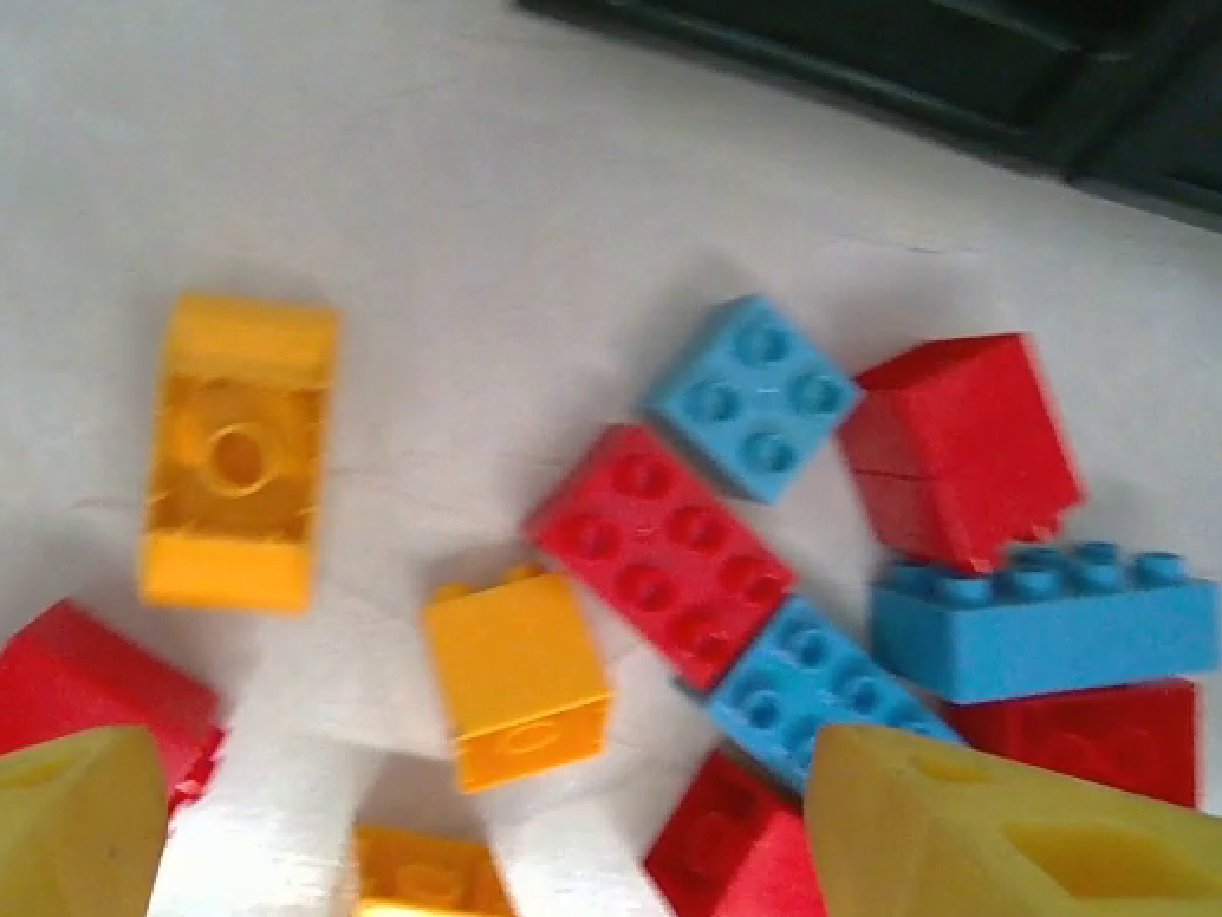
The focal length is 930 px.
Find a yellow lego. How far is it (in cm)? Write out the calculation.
Pixel: (239, 433)
Edge pixels: (221, 606), (255, 301)
Apparent size = √((255 − 221)² + (606 − 301)²) = 307 px
Real size ≈ 5.9 cm
Depth = focal length × real size ÷ apparent size = 930 × 5.9 ÷ 307 = 17.9 cm
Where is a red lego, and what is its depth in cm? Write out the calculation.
Pixel: (634, 523)
Edge pixels: (615, 606), (713, 497)
Apparent size = √((713 − 615)² + (606 − 497)²) = 147 px
Real size ≈ 3.0 cm
Depth = focal length × real size ÷ apparent size = 930 × 3.0 ÷ 147 = 19.0 cm
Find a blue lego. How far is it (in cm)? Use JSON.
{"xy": [1074, 618], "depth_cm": 19.1}
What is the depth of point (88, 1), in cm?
18.7
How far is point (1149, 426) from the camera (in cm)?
22.9
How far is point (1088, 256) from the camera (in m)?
0.23
